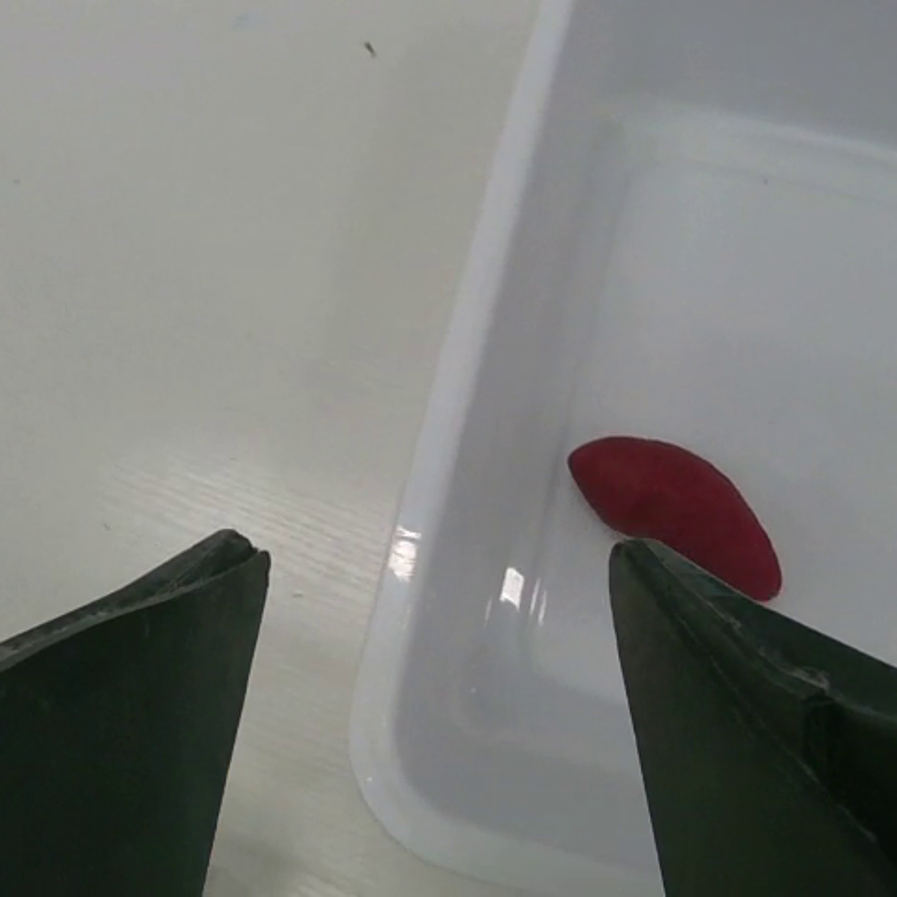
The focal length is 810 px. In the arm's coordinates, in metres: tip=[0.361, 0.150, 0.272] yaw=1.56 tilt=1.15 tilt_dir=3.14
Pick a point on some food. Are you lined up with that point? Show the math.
Food: at (660, 494)
Where the gripper would land if lowered straight down: (447, 603)
Gap right in the image ≈ 0.097 m
Gap up in the image ≈ 0.057 m
Image right, in the arm's axes = (cos(yaw), sin(yaw)) = (cos(1.56), sin(1.56)) = (0.011, 1.000)
Image up, in the arm's axes = (-sin(yaw), cos(yaw)) = (-1.000, 0.011)
Move = gap right · image right + gap up · image up = 0.097 · (0.011, 1.000) + 0.057 · (-1.000, 0.011) = (-0.056, 0.098) m
Target = tip + move = (0.361, 0.150) + (-0.056, 0.098) = (0.305, 0.248) m
Length of the move = √((-0.056)² + 0.098²) = 0.113 m
Lined up (within 0.02 m)? 0.113 ≥ 0.02, so no
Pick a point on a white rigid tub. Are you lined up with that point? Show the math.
White rigid tub: at (858, 253)
Where the gripper would land if lowered straight down: (447, 603)
Gap right in the image ≈ 0.228 m
Gap up in the image ≈ 0.203 m
Image right, in the arm's axes = (cos(yaw), sin(yaw)) = (cos(1.56), sin(1.56)) = (0.011, 1.000)
Image up, in the arm's axes = (-sin(yaw), cos(yaw)) = (-1.000, 0.011)
Move = gap right · image right + gap up · image up = 0.228 · (0.011, 1.000) + 0.203 · (-1.000, 0.011) = (-0.200, 0.230) m
Target = tip + move = (0.361, 0.150) + (-0.200, 0.230) = (0.161, 0.380) m
Length of the move = √((-0.200)² + 0.230²) = 0.305 m
Lined up (within 0.02 m)? 0.305 ≥ 0.02, so no
